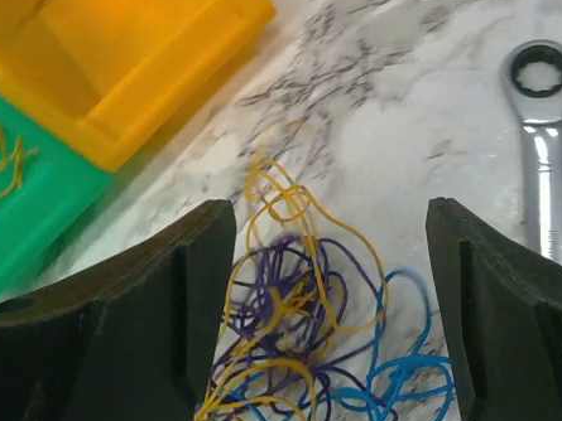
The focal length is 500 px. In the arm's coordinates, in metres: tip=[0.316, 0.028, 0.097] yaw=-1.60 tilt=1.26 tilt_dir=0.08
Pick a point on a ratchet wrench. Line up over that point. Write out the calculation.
Ratchet wrench: at (542, 145)
Where the gripper would land: (396, 253)
Gap right in the image: about 0.067 m
Gap up in the image: about 0.041 m
Image right, in the arm's axes = (cos(yaw), sin(yaw)) = (cos(-1.60), sin(-1.60)) = (-0.029, -1.000)
Image up, in the arm's axes = (-sin(yaw), cos(yaw)) = (1.000, -0.029)
Move = gap right * image right + gap up * image up = 0.067 * (-0.029, -1.000) + 0.041 * (1.000, -0.029) = (0.039, -0.068) m
Target = tip + move = (0.316, 0.028) + (0.039, -0.068) = (0.355, -0.040) m
Distance to move = sqrt(0.039^2 + (-0.068)^2) = 0.078 m
Lined up before the move (within 0.02 m)? 0.078 >= 0.02, so no
